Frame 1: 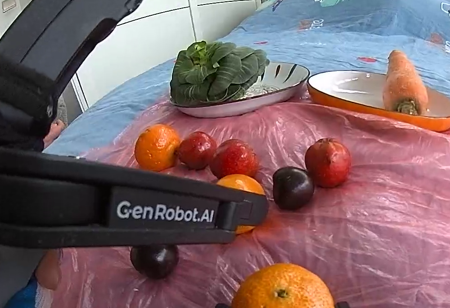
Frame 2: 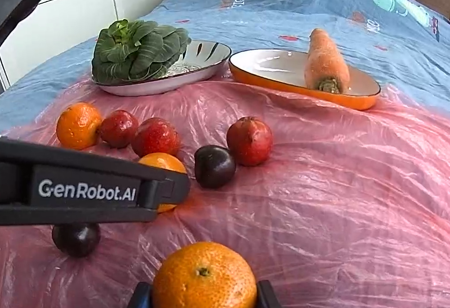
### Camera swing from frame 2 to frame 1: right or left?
left

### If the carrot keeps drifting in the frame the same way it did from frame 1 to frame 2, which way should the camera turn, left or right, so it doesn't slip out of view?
left

